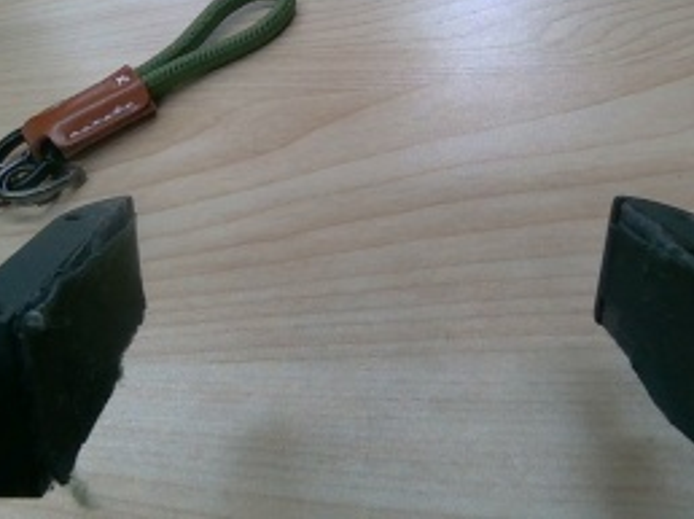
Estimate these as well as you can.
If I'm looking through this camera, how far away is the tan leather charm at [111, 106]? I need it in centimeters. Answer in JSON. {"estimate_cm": 18.1}
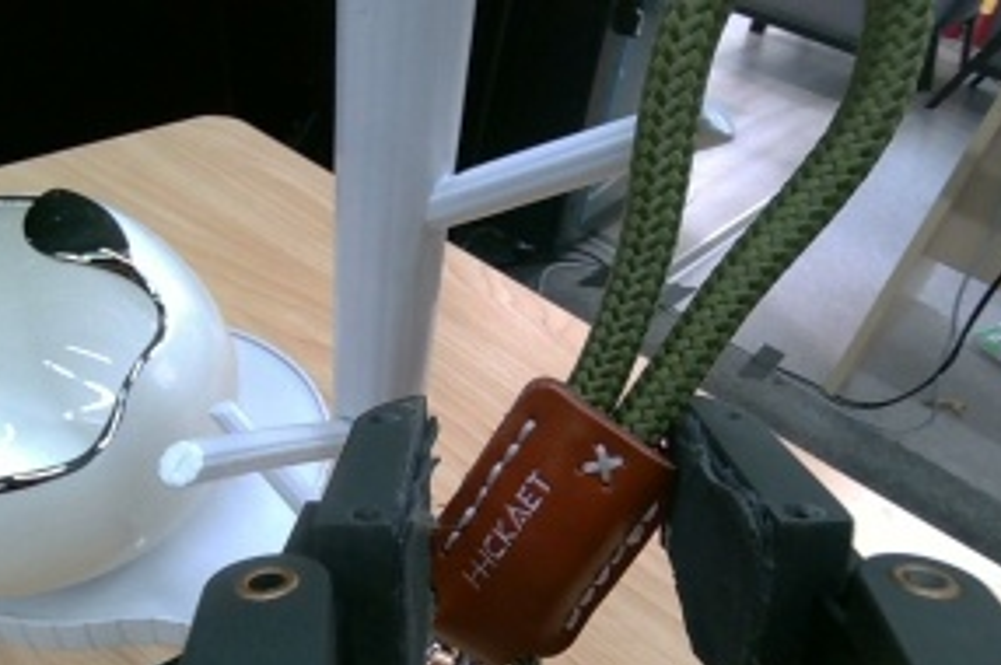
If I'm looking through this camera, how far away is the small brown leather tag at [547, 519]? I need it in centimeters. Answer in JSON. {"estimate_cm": 8.9}
